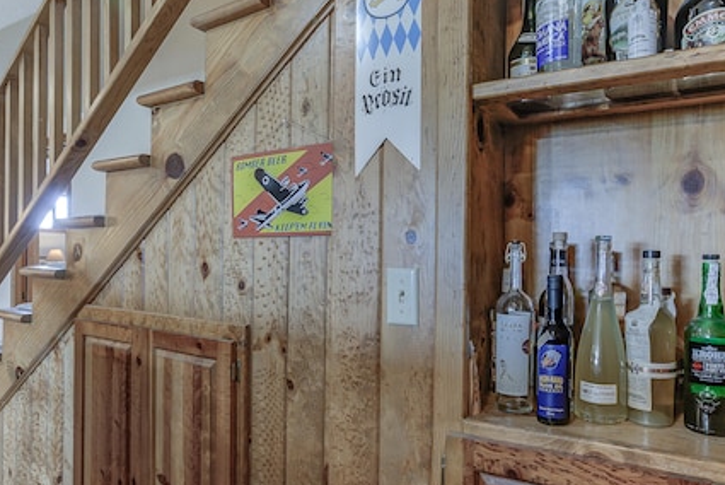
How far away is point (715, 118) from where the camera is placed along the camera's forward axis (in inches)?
40.1

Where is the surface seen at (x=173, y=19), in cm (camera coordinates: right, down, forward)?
(-62, -73, 181)

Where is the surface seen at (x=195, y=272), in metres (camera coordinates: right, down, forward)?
(-0.51, 0.09, 1.65)

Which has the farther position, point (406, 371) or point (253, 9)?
point (253, 9)

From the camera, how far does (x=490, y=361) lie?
45.2 inches

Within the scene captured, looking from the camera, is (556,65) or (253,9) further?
(253,9)

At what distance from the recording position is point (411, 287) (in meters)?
1.15

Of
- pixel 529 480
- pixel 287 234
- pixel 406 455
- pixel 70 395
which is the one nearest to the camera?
pixel 529 480

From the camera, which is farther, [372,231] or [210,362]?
[210,362]

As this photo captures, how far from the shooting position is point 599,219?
44.4 inches

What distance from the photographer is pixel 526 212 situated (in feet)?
3.99

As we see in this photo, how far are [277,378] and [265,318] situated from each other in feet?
0.54

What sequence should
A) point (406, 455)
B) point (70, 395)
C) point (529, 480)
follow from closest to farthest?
point (529, 480) < point (406, 455) < point (70, 395)

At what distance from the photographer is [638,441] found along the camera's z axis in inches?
34.0

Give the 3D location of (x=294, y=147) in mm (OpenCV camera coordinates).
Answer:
(-175, -247, 1408)

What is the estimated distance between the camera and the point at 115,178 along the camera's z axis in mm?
1897

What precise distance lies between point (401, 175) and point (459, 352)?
1.34 ft

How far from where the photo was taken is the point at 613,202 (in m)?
1.11

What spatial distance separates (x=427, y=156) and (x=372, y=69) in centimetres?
26

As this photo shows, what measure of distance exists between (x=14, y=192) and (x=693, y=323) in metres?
2.57

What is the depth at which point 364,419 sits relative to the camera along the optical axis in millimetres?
1234

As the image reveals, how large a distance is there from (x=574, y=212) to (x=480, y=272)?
10.4 inches

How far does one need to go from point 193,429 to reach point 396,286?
85 cm
